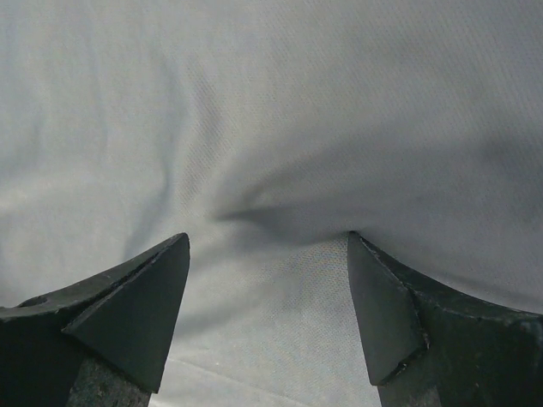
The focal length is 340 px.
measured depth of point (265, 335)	191 mm
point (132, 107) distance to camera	164 mm
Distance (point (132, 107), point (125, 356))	118 mm
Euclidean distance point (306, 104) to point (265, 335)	129 mm
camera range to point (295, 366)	192 mm
